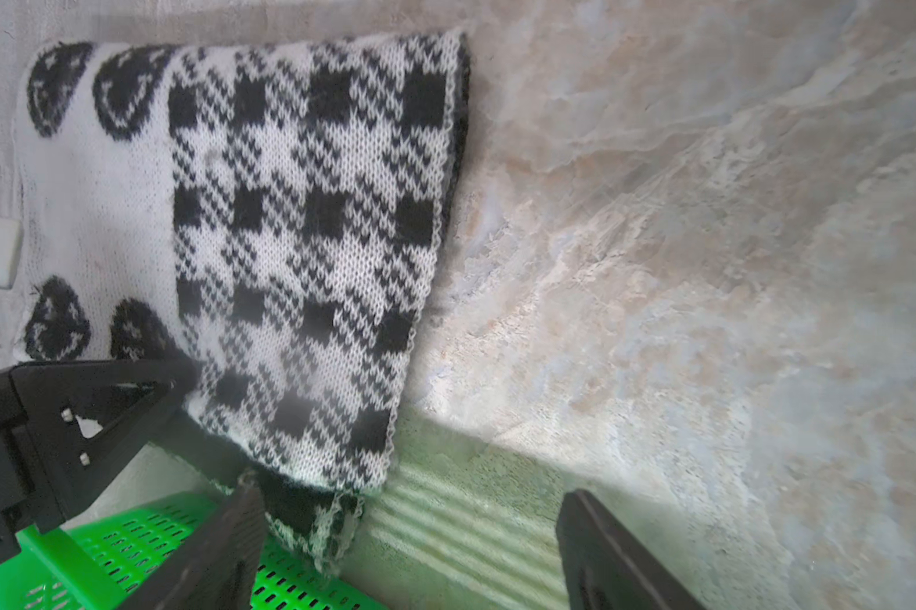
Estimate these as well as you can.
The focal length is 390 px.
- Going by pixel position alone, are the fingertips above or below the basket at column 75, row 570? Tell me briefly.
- In the 2D image, the fingertips are above the basket at column 75, row 570.
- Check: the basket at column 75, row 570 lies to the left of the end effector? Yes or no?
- Yes
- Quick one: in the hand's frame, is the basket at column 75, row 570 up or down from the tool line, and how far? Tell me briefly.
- Go 0.108m down.
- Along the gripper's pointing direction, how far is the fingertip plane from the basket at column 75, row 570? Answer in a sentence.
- Projected onto the approach axis, the distance from the fingertips to the basket at column 75, row 570 comes to 0.039m.
